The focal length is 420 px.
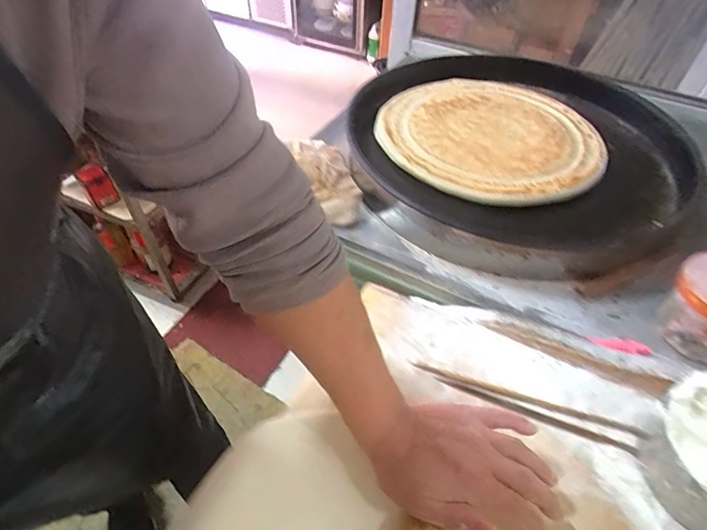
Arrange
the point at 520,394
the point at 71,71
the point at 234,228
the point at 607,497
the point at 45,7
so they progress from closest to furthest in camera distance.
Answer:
the point at 45,7
the point at 71,71
the point at 234,228
the point at 607,497
the point at 520,394

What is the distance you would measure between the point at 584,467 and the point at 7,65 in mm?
518

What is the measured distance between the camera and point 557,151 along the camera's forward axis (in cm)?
69.3

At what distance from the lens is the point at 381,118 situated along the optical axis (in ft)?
2.51

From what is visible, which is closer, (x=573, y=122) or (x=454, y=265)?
(x=454, y=265)

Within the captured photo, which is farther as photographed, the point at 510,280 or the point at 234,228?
the point at 510,280

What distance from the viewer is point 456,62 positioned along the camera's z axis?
3.042 ft

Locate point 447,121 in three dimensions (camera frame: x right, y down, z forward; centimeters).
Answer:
(16.8, -25.7, 75.8)

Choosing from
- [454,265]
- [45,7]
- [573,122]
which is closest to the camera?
[45,7]

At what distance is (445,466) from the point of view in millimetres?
342

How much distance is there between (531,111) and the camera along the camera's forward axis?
0.77 m

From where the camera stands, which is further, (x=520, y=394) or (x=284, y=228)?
(x=520, y=394)

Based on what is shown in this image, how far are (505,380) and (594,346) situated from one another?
10.1 centimetres

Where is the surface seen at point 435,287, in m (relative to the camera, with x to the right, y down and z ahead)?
(0.110, 0.030, 0.568)

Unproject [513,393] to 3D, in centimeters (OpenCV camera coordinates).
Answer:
(16.9, 13.7, 45.4)

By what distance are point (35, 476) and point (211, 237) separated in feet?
1.32

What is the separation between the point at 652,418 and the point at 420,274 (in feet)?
0.95

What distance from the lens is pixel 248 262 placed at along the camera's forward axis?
11.95 inches

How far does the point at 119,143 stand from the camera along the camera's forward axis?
0.24 meters

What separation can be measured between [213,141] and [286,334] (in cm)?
17.1

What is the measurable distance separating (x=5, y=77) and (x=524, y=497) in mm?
431

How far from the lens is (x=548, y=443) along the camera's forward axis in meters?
0.42

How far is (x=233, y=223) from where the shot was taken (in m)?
0.29
